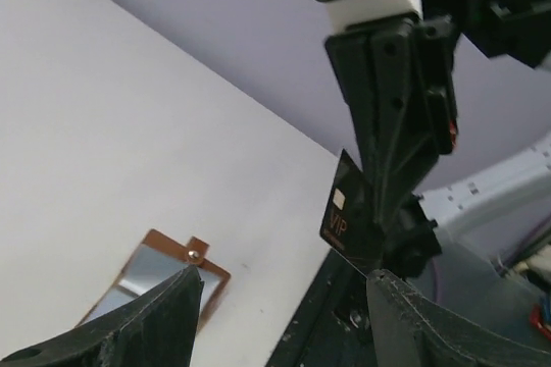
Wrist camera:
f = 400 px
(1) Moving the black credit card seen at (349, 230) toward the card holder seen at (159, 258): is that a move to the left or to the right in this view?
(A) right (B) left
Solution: (B)
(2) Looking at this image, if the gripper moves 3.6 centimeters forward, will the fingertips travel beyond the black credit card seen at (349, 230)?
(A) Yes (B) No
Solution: (B)
